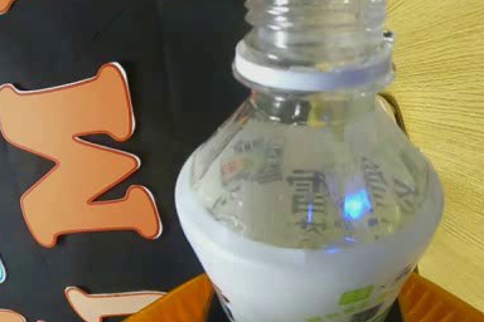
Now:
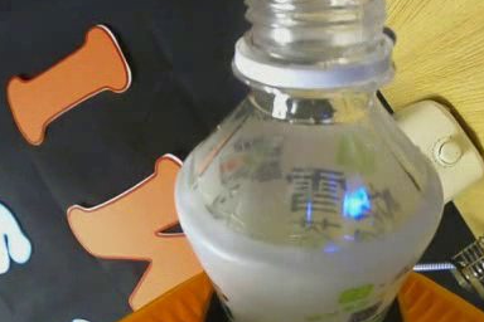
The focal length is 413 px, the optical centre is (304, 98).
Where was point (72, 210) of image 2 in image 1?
[4, 88]
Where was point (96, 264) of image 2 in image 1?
[4, 150]
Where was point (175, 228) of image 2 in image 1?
[87, 138]
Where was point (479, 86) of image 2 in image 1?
[429, 94]
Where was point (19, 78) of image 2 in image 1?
out of view
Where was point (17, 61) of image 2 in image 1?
out of view
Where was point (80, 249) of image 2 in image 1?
out of view
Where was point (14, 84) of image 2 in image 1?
out of view
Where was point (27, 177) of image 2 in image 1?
out of view
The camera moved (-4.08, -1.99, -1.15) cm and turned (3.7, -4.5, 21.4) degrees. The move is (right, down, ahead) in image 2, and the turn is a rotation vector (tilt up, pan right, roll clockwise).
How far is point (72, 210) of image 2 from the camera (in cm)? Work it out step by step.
Match in image 1: (4, 88)
Lens distortion: too large to triangulate
Depth by eye ≈ 73.9 cm
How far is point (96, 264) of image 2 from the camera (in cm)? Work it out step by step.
Match in image 1: (4, 150)
Lens distortion: too large to triangulate
Depth by eye ≈ 72.7 cm
